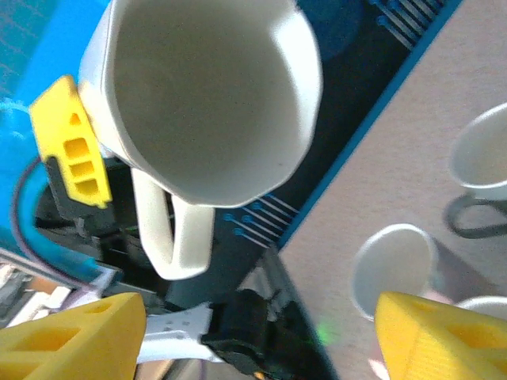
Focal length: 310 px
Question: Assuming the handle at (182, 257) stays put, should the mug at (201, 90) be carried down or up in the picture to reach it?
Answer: Down

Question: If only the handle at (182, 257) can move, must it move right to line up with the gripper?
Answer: Yes

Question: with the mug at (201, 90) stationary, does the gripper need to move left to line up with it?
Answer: Yes

